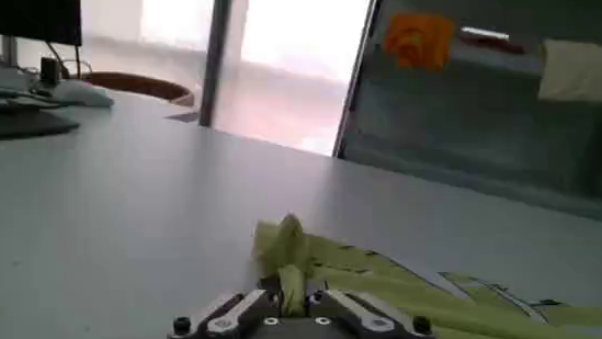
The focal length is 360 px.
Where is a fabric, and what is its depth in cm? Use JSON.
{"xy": [580, 71], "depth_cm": 98.7}
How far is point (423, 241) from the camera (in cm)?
34.4
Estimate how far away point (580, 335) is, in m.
0.217
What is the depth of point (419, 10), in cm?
136.7
